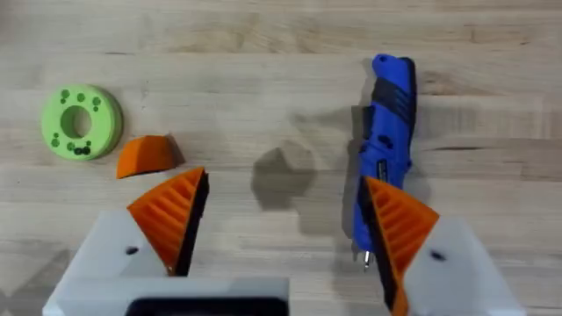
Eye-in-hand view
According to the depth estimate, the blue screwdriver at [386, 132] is 0.325 metres from the camera.
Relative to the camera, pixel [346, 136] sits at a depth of 0.366 metres.
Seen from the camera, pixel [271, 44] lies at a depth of 0.368 metres.
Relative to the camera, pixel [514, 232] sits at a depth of 0.357 metres.
